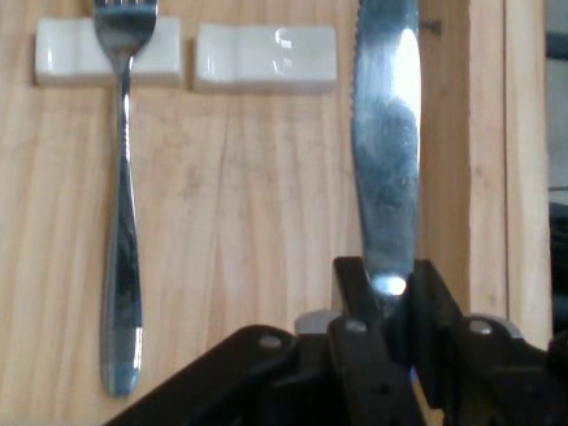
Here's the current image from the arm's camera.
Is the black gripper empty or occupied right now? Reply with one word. Occupied
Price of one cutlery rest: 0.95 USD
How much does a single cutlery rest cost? A single cutlery rest costs 0.95 USD.
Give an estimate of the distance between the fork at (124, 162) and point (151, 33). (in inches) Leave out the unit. 2.7
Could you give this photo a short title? Robot gripper handling table cutlery
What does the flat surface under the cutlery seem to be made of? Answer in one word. Wood
